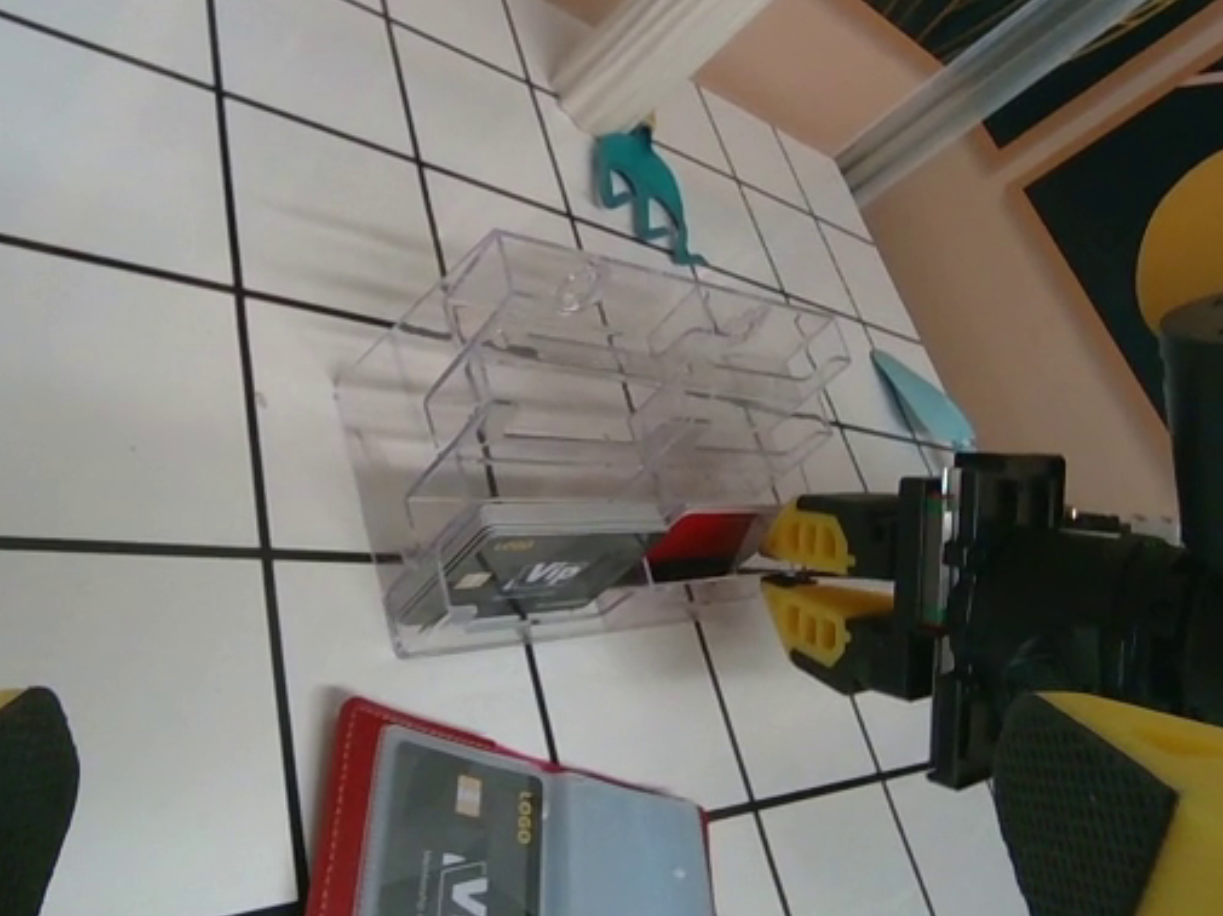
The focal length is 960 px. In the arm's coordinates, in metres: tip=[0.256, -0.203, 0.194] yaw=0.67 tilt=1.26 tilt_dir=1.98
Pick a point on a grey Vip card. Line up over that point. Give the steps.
Grey Vip card: pixel (441, 844)
Going straight down, the gripper lands: below the image
Offset right in the image ≈ 0.109 m
Offset up in the image ≈ 0.044 m
Image right, in the arm's axes = (cos(yaw), sin(yaw)) = (cos(0.67), sin(0.67)) = (0.784, 0.621)
Image up, in the arm's axes = (-sin(yaw), cos(yaw)) = (-0.621, 0.784)
Move = offset right × image right + offset up × image up = 0.109 × (0.784, 0.621) + 0.044 × (-0.621, 0.784) = (0.058, 0.102) m
Goal = tip + move = (0.256, -0.203) + (0.058, 0.102) = (0.314, -0.101) m
Length of the move = √(0.058² + 0.102²) = 0.117 m
Lined up to begin with (within 0.02 m)? 0.117 ≥ 0.02, so no
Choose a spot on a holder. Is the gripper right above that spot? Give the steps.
Holder: pixel (357, 759)
Going straight down, the gripper lands: below the image
Offset right in the image ≈ 0.078 m
Offset up in the image ≈ 0.062 m
Image right, in the arm's axes = (cos(yaw), sin(yaw)) = (cos(0.67), sin(0.67)) = (0.784, 0.621)
Image up, in the arm's axes = (-sin(yaw), cos(yaw)) = (-0.621, 0.784)
Move = offset right × image right + offset up × image up = 0.078 × (0.784, 0.621) + 0.062 × (-0.621, 0.784) = (0.023, 0.097) m
Goal = tip + move = (0.256, -0.203) + (0.023, 0.097) = (0.279, -0.106) m
Length of the move = √(0.023² + 0.097²) = 0.100 m
Lined up (within 0.02 m)? 0.100 ≥ 0.02, so no
